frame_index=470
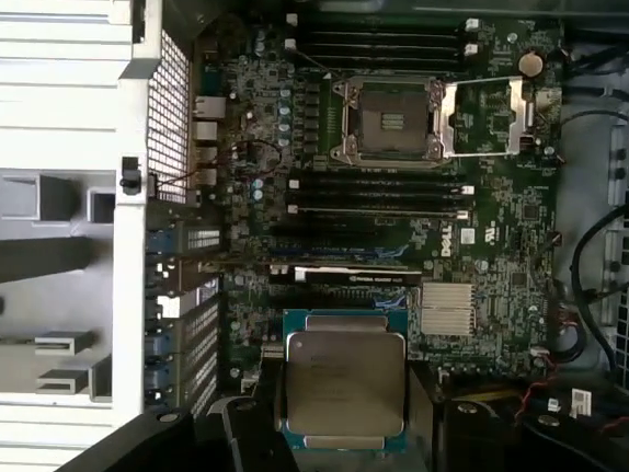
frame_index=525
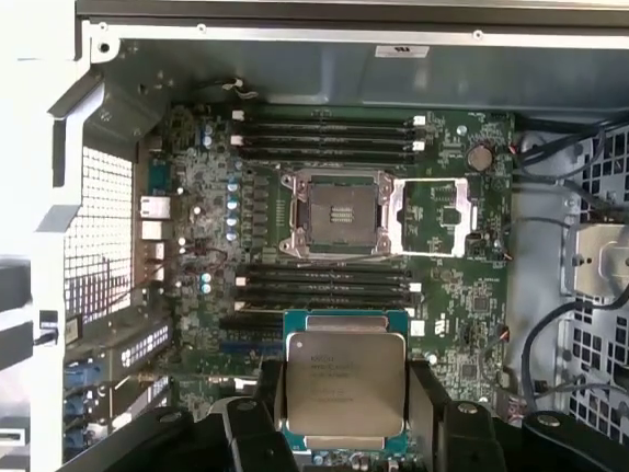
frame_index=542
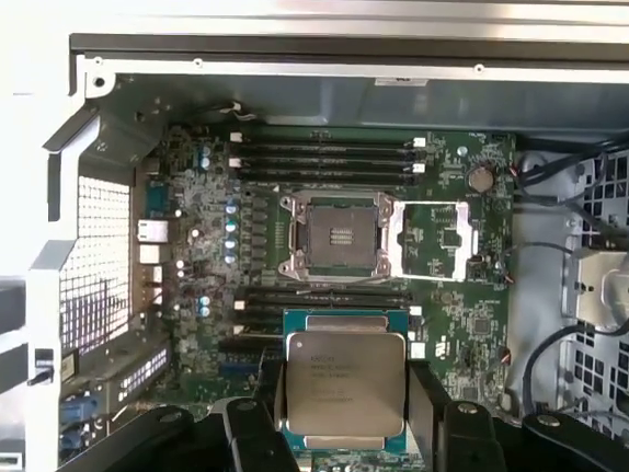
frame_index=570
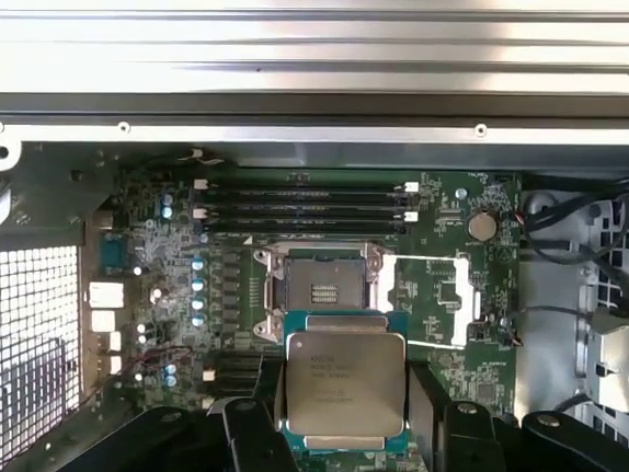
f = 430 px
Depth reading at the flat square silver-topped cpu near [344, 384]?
0.156 metres
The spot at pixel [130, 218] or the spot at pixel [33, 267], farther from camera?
the spot at pixel [130, 218]
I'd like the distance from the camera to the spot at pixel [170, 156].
0.274 metres
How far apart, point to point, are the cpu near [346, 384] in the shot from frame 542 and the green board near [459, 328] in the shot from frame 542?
0.241 metres
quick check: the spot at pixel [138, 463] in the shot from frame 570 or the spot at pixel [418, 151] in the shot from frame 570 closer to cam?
the spot at pixel [138, 463] in the shot from frame 570
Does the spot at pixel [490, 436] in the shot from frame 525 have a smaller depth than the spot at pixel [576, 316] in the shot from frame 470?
yes
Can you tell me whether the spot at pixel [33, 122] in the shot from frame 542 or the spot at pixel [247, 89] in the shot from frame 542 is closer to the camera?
the spot at pixel [33, 122] in the shot from frame 542
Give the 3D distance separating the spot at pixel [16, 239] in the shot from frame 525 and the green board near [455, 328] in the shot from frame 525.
0.403 metres
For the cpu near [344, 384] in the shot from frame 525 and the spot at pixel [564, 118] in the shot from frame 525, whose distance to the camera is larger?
the spot at pixel [564, 118] in the shot from frame 525
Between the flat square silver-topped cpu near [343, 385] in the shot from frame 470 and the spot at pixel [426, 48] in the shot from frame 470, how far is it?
0.312 metres
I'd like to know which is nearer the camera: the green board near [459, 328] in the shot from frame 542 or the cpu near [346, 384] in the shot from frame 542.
the cpu
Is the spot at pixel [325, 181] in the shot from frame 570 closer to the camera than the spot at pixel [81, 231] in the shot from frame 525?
no
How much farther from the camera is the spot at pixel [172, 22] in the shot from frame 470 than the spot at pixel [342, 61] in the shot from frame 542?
0.074 metres
